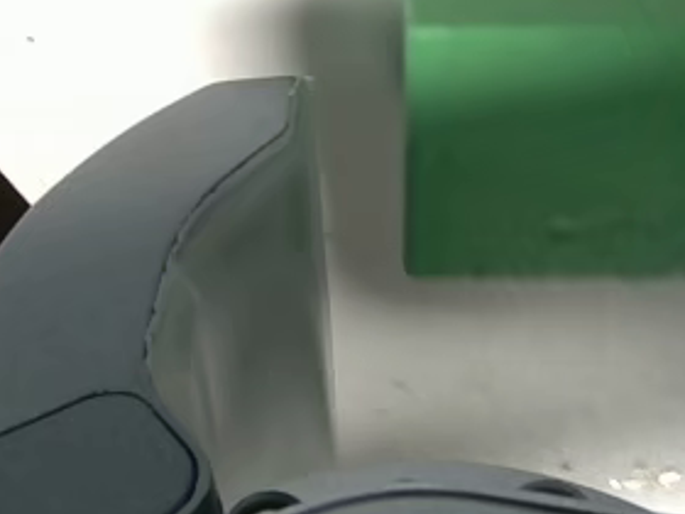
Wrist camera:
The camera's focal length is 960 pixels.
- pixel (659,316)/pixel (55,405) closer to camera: pixel (55,405)
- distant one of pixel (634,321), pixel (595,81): pixel (634,321)
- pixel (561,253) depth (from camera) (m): 0.124
